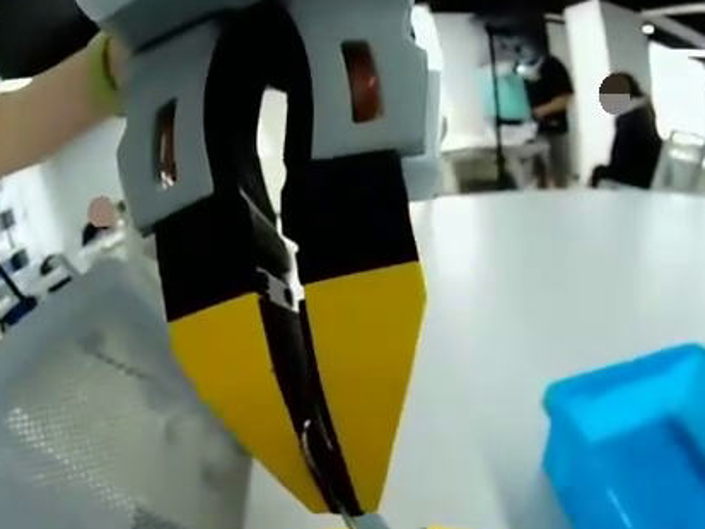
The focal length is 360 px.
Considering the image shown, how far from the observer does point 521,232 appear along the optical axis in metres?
0.487

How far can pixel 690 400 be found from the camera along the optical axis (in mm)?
134

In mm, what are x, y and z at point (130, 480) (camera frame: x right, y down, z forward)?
(-140, 118, 159)

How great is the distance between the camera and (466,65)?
11.361 feet

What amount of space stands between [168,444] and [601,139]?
3961 millimetres

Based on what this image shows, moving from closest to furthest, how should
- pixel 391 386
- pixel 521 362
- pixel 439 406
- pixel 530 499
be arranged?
1. pixel 391 386
2. pixel 530 499
3. pixel 439 406
4. pixel 521 362

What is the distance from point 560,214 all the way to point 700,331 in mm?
373

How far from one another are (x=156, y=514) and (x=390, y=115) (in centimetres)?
23.0

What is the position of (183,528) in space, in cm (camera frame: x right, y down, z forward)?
(-10.9, 14.8, 15.7)

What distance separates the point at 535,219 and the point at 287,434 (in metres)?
0.578

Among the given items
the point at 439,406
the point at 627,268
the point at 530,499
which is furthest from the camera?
the point at 627,268

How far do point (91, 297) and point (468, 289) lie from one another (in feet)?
1.085

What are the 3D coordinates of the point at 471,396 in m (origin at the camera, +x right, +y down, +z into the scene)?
(0.078, 0.085, 0.215)

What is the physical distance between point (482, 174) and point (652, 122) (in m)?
1.546

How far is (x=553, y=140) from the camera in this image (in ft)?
6.821

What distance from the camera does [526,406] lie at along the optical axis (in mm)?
196

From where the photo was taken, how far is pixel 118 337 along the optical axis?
201 millimetres

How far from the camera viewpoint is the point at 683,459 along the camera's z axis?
0.116 meters

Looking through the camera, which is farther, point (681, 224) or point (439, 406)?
point (681, 224)

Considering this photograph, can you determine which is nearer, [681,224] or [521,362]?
[521,362]

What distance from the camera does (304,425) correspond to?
2.45 inches

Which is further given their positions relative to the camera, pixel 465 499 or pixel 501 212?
pixel 501 212

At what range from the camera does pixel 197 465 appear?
0.196 m
